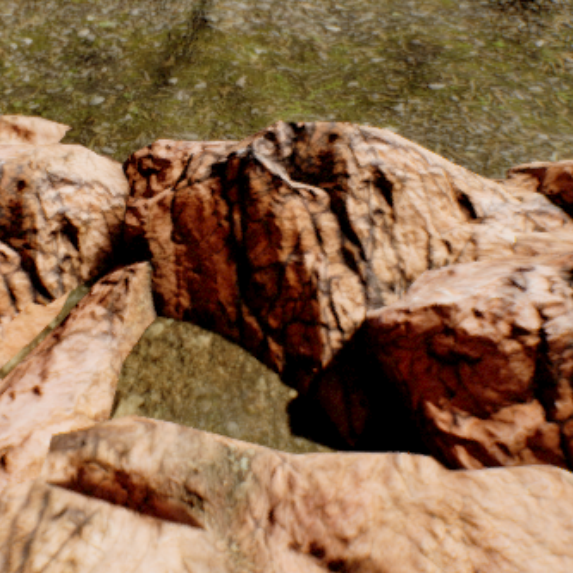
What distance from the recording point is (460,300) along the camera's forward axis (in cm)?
2123

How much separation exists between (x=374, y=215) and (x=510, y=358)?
841 cm

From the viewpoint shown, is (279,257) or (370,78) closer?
(279,257)

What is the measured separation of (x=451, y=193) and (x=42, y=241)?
2074 centimetres

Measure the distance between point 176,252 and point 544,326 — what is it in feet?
50.9

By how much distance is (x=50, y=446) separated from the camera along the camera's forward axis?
19.7m

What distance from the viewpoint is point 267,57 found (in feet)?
152

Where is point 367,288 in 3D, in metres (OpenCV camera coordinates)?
(3.37, -0.10, 25.30)

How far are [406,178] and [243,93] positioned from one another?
795 inches

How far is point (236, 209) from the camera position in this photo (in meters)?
26.3

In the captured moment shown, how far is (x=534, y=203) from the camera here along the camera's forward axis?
30598 millimetres

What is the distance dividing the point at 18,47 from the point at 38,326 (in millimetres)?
36288

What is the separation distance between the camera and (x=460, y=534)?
59.7ft

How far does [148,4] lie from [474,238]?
44477mm

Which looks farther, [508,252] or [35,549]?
[508,252]

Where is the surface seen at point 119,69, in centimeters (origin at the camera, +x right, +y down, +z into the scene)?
(-1487, -1936, 4539)

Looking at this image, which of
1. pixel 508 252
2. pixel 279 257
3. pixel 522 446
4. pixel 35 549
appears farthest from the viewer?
pixel 508 252

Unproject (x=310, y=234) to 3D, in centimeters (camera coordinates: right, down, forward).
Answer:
(99, -242, 2522)

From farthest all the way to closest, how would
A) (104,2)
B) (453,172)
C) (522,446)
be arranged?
(104,2), (453,172), (522,446)

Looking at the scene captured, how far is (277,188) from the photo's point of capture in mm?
25924

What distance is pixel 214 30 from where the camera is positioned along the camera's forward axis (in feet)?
159

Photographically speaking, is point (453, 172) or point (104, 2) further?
point (104, 2)

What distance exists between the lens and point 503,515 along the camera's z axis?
1857cm
